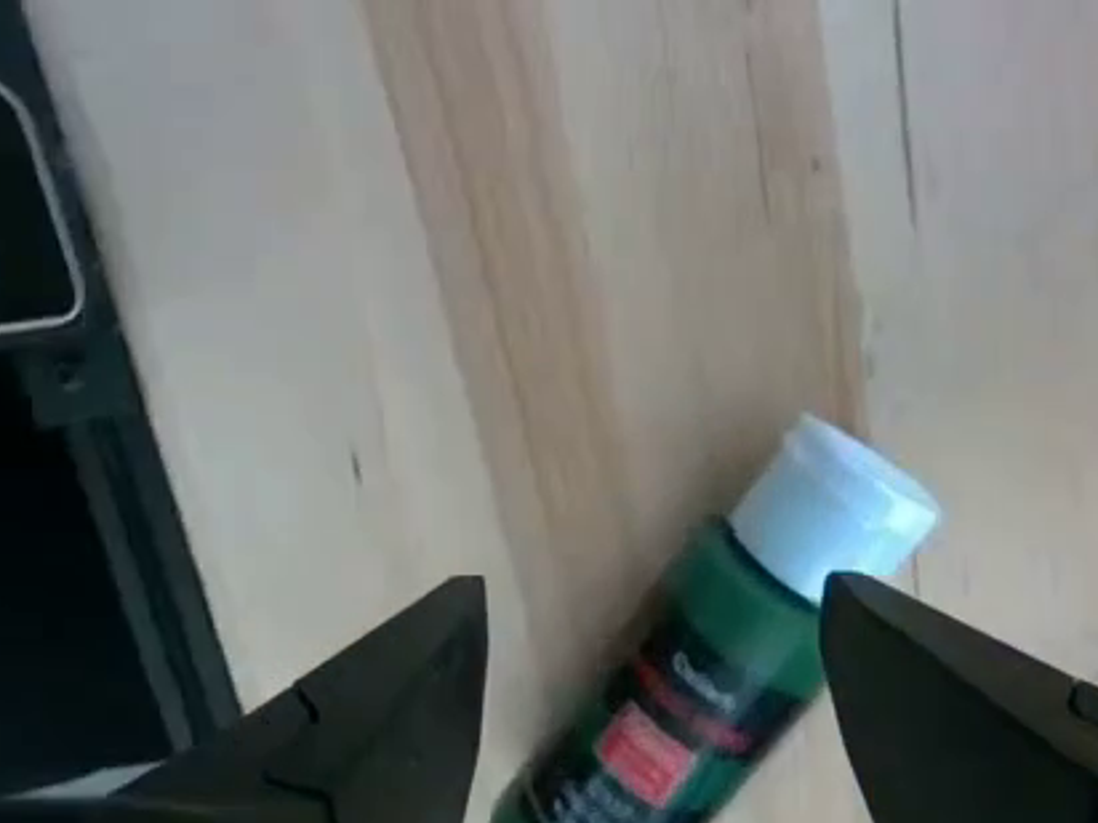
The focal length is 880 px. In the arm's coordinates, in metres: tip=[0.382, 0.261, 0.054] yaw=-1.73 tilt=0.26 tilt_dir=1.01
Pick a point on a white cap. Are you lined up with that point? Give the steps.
White cap: pixel (838, 507)
Spot straight below the gripper: (710, 536)
Gap right in the image ≈ 0.019 m
Gap up in the image ≈ 0.007 m
Image right, in the arm's axes = (cos(yaw), sin(yaw)) = (cos(-1.73), sin(-1.73)) = (-0.159, -0.987)
Image up, in the arm's axes = (-sin(yaw), cos(yaw)) = (0.987, -0.159)
Move = gap right × image right + gap up × image up = 0.019 × (-0.159, -0.987) + 0.007 × (0.987, -0.159) = (0.004, -0.020) m
Goal = tip + move = (0.382, 0.261) + (0.004, -0.020) = (0.386, 0.241) m
Distance to move = √(0.004² + (-0.020)²) = 0.02040 m
Lined up (within 0.02 m)? 0.02040 ≥ 0.02, so no
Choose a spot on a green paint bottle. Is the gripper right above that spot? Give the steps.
Green paint bottle: pixel (664, 720)
Spot straight below the gripper: (710, 536)
Gap right in the image ≈ -0.006 m
Gap up in the image ≈ -0.028 m
Image right, in the arm's axes = (cos(yaw), sin(yaw)) = (cos(-1.73), sin(-1.73)) = (-0.159, -0.987)
Image up, in the arm's axes = (-sin(yaw), cos(yaw)) = (0.987, -0.159)
Move = gap right × image right + gap up × image up = -0.006 × (-0.159, -0.987) + (-0.028) × (0.987, -0.159) = (-0.027, 0.010) m
Goal = tip + move = (0.382, 0.261) + (-0.027, 0.010) = (0.355, 0.271) m
Distance to move = √((-0.027)² + 0.010²) = 0.029 m
Lined up (within 0.02 m)? 0.029 ≥ 0.02, so no
